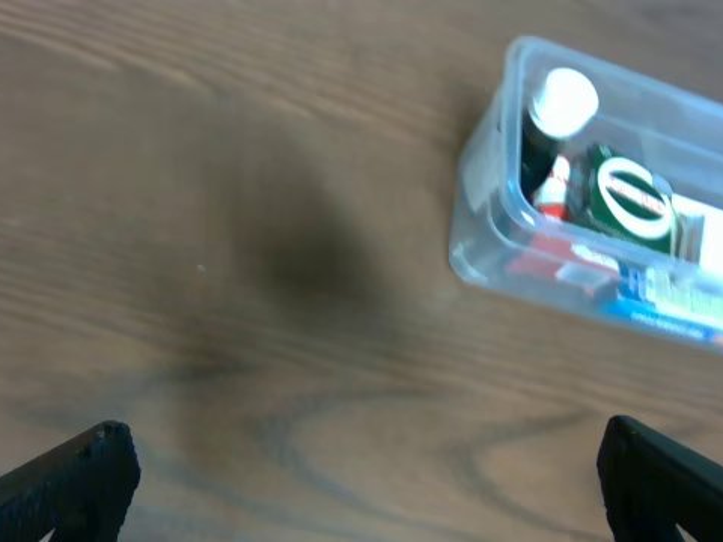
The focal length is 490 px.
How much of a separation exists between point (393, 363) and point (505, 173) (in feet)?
0.420

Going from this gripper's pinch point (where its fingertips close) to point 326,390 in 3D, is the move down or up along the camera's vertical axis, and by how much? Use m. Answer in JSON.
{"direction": "down", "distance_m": 0.035}

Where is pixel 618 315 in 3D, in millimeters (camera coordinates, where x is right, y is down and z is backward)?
(179, 31, -341)

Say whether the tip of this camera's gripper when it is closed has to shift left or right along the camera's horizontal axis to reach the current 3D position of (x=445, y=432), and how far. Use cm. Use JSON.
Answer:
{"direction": "right", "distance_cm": 5.1}

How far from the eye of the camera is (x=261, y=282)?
295 millimetres

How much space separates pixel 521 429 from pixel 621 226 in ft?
0.451

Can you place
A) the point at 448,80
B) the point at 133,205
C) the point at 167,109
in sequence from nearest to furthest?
1. the point at 133,205
2. the point at 167,109
3. the point at 448,80

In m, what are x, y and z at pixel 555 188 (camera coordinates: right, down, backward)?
(0.128, -0.054, -0.323)

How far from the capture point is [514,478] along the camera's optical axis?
0.950 ft

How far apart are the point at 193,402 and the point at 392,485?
4.64 inches

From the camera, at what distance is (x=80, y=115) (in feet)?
1.007

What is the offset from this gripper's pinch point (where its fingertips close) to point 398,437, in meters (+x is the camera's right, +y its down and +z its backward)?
(0.023, 0.062, -0.186)

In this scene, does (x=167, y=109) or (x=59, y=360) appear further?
(x=167, y=109)

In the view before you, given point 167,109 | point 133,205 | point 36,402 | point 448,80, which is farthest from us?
point 448,80

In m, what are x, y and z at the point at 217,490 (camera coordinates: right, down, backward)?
(-0.073, 0.112, -0.247)

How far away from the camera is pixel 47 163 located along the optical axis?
290mm

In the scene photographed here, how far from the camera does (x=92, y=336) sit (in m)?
0.260

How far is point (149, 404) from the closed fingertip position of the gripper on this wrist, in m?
0.197

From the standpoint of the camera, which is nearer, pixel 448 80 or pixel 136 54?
pixel 136 54

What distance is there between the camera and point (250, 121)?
1.104 ft

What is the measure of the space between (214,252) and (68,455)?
227 millimetres

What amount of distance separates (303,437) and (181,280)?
114mm

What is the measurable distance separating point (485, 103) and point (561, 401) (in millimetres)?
239

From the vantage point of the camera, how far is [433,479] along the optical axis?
0.910 ft

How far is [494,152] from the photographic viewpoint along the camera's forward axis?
0.290m

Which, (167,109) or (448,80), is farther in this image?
(448,80)

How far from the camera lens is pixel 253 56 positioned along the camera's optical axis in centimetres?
35.9
